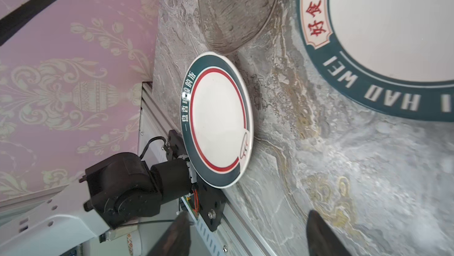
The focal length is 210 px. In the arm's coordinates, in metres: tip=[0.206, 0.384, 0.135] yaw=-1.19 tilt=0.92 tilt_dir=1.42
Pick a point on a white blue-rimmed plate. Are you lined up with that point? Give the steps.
White blue-rimmed plate: pixel (215, 104)
Where the gripper would land if it went straight down: (351, 162)
Gap right in the image ≈ -0.197 m
Gap up in the image ≈ 0.040 m
Image right, in the arm's axes = (cos(yaw), sin(yaw)) = (cos(-1.19), sin(-1.19)) = (0.372, -0.928)
Image up, in the arm's axes = (-sin(yaw), cos(yaw)) = (0.928, 0.372)
Move = gap right × image right + gap up × image up = -0.197 × (0.372, -0.928) + 0.040 × (0.928, 0.372) = (-0.036, 0.198) m
Goal = tip + move = (0.206, 0.384) + (-0.036, 0.198) = (0.170, 0.582) m
Distance to move = √((-0.036)² + 0.198²) = 0.201 m
Lined up (within 0.02 m)? 0.201 ≥ 0.02, so no
